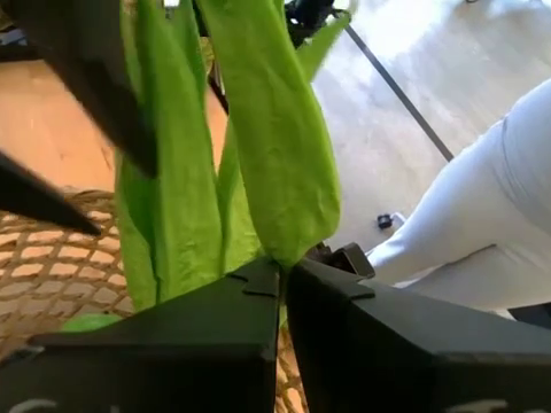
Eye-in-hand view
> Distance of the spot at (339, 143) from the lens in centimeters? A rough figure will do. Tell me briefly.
Roughly 169 centimeters from the viewpoint.
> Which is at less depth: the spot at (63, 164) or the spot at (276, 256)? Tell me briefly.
It's the spot at (276, 256).
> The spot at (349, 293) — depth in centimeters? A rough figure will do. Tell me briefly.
It's about 7 centimeters away.
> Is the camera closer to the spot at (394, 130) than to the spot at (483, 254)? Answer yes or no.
No
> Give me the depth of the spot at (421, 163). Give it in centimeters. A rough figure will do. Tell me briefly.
Estimated at 185 centimeters.
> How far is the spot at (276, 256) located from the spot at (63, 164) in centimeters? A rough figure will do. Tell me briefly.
Straight line: 42 centimeters.
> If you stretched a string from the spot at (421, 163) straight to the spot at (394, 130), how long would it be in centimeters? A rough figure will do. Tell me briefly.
About 22 centimeters apart.
